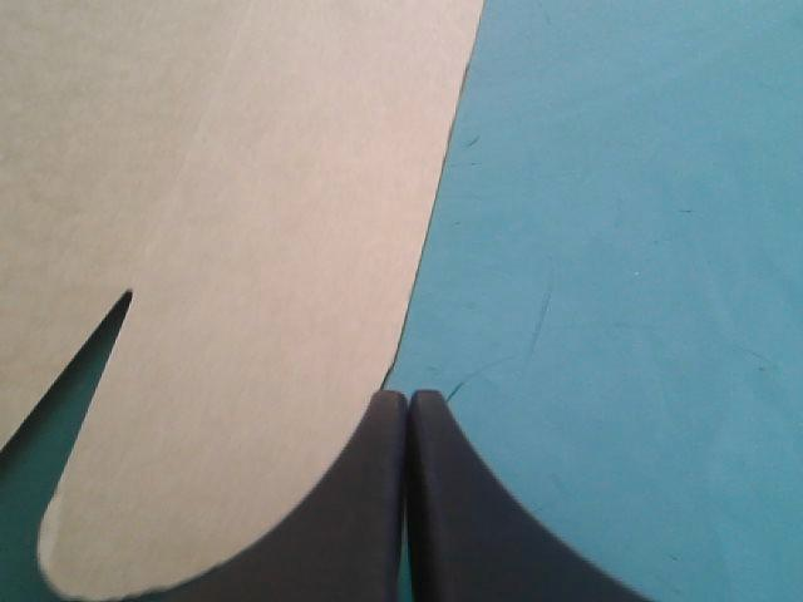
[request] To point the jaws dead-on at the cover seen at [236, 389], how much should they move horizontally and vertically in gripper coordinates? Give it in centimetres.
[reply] Go 5.9 centimetres left and 4.1 centimetres down.
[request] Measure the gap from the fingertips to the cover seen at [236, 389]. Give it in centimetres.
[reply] Around 11.1 centimetres to the cover seen at [236, 389].
